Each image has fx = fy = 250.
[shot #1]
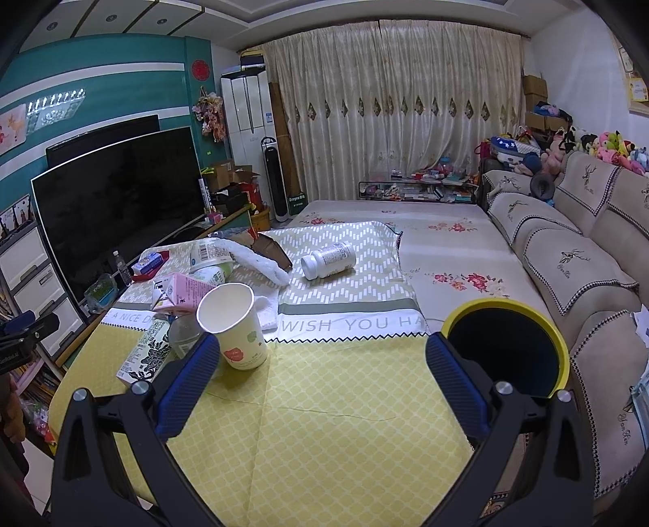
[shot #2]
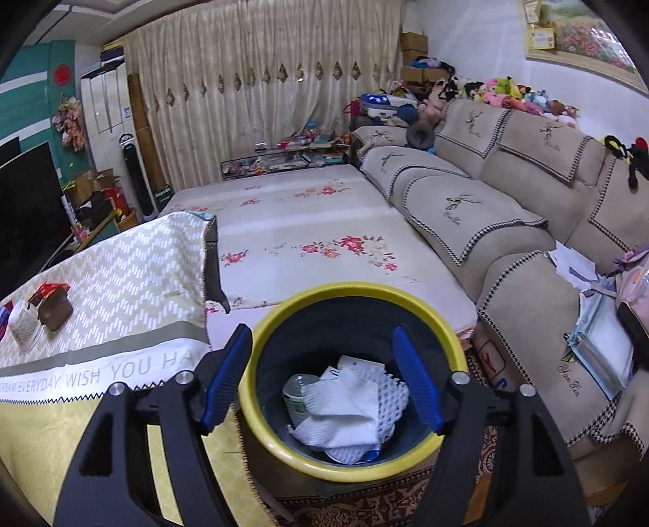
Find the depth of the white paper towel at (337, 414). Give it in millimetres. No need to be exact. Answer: ~278mm
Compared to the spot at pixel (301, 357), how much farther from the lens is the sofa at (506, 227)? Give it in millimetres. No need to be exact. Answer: ~421mm
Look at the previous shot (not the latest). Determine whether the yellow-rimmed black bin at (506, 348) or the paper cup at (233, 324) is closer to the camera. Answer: the paper cup
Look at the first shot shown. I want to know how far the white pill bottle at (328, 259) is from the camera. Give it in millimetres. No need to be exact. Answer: ~393mm
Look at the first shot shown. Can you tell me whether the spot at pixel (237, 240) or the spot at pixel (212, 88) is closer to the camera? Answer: the spot at pixel (237, 240)
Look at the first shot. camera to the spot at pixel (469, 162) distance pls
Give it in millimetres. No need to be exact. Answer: ~2287mm
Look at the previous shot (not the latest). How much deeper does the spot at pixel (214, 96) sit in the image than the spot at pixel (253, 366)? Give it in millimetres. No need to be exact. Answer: ~1704mm
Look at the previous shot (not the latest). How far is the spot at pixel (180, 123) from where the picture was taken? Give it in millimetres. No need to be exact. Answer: ~1817mm
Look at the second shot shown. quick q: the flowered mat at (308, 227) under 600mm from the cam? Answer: no
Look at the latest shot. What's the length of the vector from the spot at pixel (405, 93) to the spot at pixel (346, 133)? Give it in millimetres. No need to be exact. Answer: ~813mm
